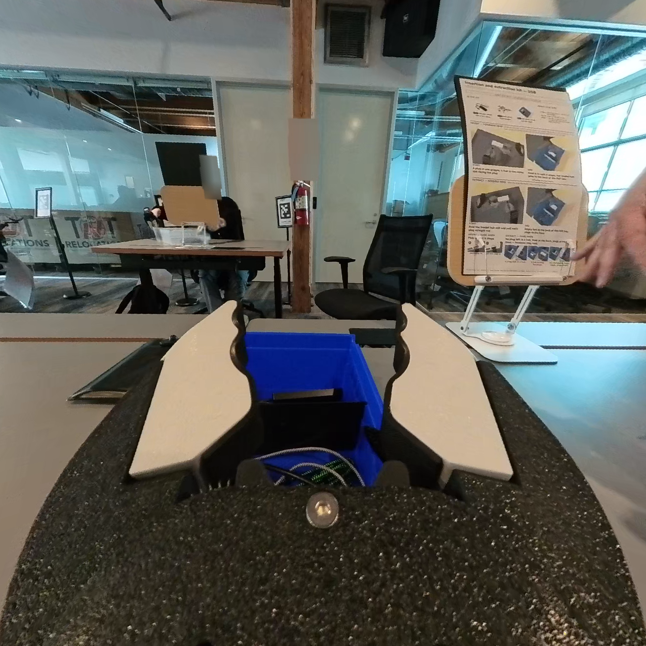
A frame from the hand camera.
From where this photo was taken, how far away is the grey table at (x=45, y=402)? Use millimetres. Roughly is fine. Return JSON.

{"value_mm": 405}

Identify whichever of the black divider at (x=311, y=424) and the blue bin at (x=314, y=363) lies farther from the camera. Return JSON.

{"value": "blue bin"}

How far are the black divider at (x=311, y=424) and the grey table at (x=45, y=402) from each other? Use millimetres. Roughly is fine. Return JSON.

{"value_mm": 409}

In this picture, how far from the camera is the point at (x=260, y=458)? Use millimetres. Roughly is fine. Return JSON.

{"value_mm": 326}

Is the point at (x=248, y=75) less than 7000 millimetres from the camera? Return JSON.

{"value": true}

